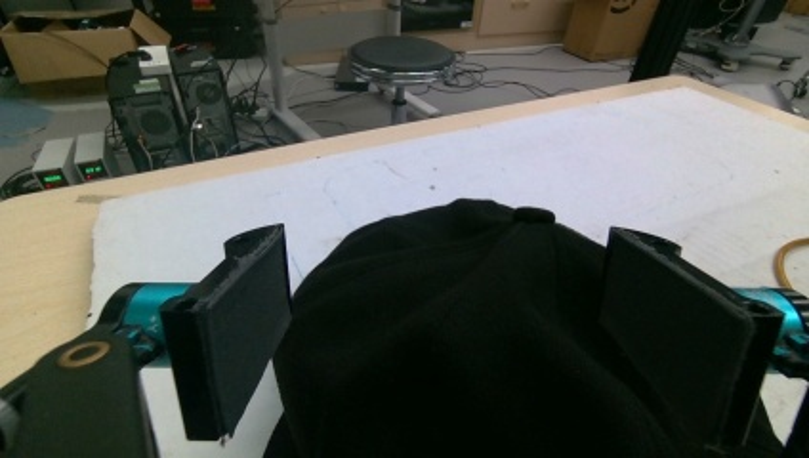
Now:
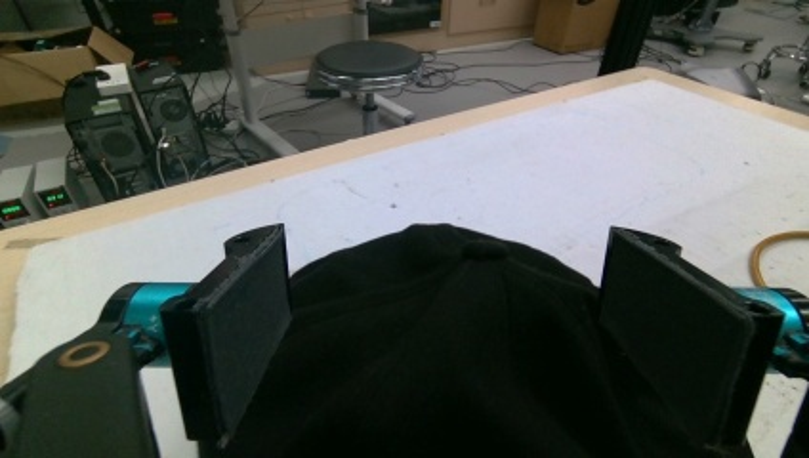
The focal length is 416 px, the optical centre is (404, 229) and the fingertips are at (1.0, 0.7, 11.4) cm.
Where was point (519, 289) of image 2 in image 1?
[567, 247]
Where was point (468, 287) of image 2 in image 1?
[521, 243]
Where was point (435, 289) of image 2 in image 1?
[490, 244]
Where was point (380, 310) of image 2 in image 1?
[440, 259]
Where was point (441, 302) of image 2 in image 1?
[498, 253]
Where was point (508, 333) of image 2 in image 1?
[556, 281]
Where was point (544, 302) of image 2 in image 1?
[589, 259]
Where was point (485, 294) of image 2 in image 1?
[536, 249]
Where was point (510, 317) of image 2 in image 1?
[558, 269]
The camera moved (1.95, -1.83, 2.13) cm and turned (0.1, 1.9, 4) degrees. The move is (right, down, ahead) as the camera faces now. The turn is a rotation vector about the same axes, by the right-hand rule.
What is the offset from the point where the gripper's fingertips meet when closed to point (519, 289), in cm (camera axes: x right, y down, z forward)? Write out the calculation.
Match in image 1: (567, 247)
Lens distortion: small
Without the rotation = (567, 247) rotated by (-0.1, -1.9, -4) degrees = (552, 237)
Disparity in y = 237 - 289 = -52 px
Pixels from centre = 237 - 229 = 8 px
Depth = (focal length × move down - pixels from centre × move ahead) / disparity = (416 × (-1.83) - 8 × 2.13) / (-52) = (-761.28 - 17.04) / (-52) = -778.32 / (-52) = 15.0 cm
Right of the camera = (x - centre x) × depth / focal length = (519 - 404) × 15.0 / 416 = 4.1 cm
Down from the camera = (y - centre y) × depth / focal length = (289 - 229) × 15.0 / 416 = 2.2 cm
Offset = (right, down, depth) - fingertips = (4.1, 2.2, 15.0) - (1.0, 0.7, 11.4) = (3.1, 1.5, 3.6) cm
Would closing now pinch that exact spot? no
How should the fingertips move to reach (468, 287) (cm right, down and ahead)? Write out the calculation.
Match in image 1: (521, 243)
Lens distortion: small
Without the rotation = (521, 243) rotated by (-0.1, -1.9, -4) degrees = (507, 236)
Disparity in y = 236 - 287 = -51 px
Pixels from centre = 236 - 229 = 7 px
Depth = (focal length × move down - pixels from centre × move ahead) / disparity = (416 × (-1.83) - 7 × 2.13) / (-51) = (-761.28 - 14.91) / (-51) = -776.19 / (-51) = 15.2 cm
Right of the camera = (x - centre x) × depth / focal length = (468 - 404) × 15.2 / 416 = 2.3 cm
Down from the camera = (y - centre y) × depth / focal length = (287 - 229) × 15.2 / 416 = 2.1 cm
Offset = (right, down, depth) - fingertips = (2.3, 2.1, 15.2) - (1.0, 0.7, 11.4) = (1.3, 1.4, 3.8) cm
Would closing now pinch that exact spot? no
